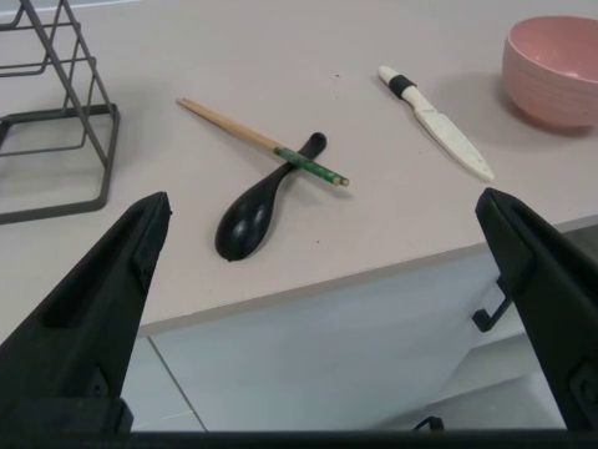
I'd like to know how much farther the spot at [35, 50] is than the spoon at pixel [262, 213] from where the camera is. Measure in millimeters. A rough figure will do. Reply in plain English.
226 mm.
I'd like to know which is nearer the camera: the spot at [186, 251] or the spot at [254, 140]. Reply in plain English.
The spot at [186, 251] is closer.
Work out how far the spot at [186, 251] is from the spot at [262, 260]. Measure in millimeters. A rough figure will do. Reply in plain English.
About 60 mm, straight-line.
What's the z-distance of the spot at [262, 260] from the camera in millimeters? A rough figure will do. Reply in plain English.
307 mm, roughly.
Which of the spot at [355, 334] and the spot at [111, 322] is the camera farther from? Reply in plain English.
The spot at [355, 334] is farther.
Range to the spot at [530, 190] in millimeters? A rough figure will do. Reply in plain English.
Its depth is about 361 mm.
